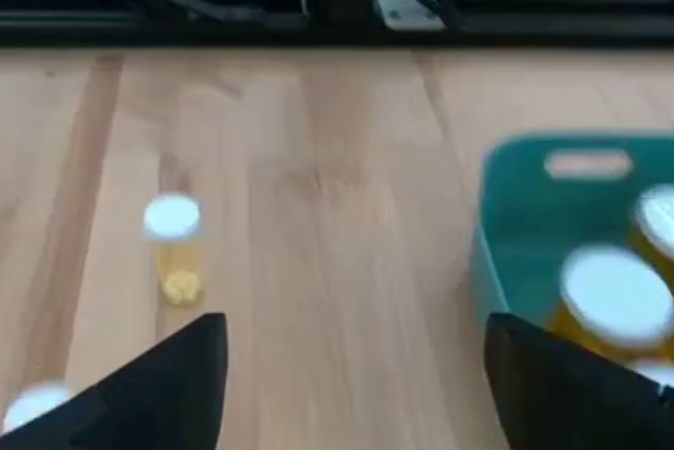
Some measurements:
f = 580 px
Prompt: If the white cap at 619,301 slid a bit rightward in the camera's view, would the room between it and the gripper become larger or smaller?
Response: larger

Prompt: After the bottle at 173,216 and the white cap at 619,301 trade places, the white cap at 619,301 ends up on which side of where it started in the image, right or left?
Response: left

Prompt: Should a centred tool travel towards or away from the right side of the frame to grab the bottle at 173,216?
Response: away from

